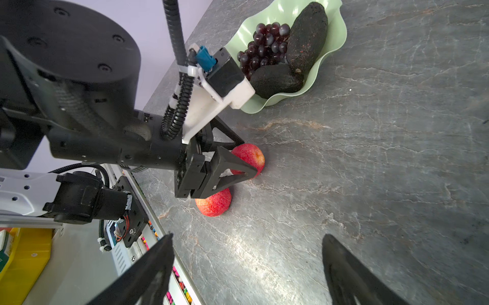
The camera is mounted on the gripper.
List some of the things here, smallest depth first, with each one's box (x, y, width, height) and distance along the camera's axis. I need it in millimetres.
1. dark avocado: [287, 2, 41, 73]; 225 mm
2. dark avocado: [250, 64, 54, 35]; 279 mm
3. purple grape bunch: [237, 22, 53, 58]; 310 mm
4. light green bowl: [225, 0, 122, 114]; 322 mm

